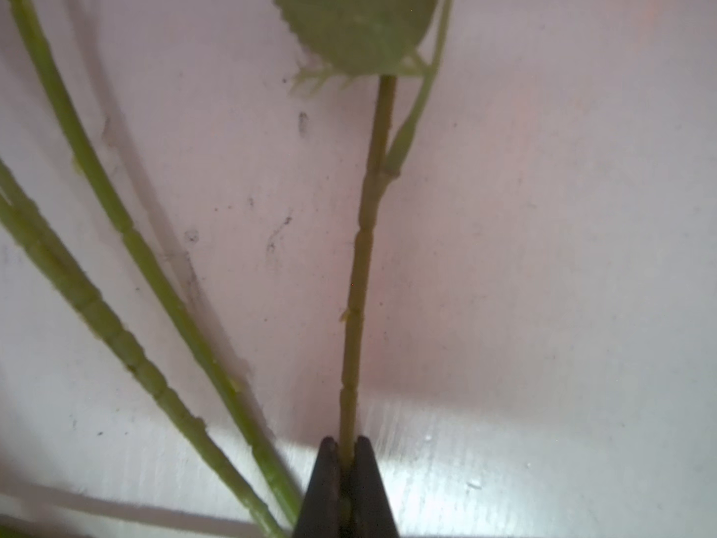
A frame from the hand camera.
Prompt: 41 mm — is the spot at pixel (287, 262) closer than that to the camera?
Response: No

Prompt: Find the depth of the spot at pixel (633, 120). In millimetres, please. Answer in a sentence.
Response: Its depth is about 86 mm.

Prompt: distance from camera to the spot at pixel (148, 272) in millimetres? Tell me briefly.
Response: Approximately 91 mm.

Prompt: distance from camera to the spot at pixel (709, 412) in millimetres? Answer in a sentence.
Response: I'd estimate 94 mm.

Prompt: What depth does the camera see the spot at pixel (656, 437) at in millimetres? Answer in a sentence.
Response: It's 96 mm away.

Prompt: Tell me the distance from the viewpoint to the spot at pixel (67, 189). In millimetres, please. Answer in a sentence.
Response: I'd say 89 mm.

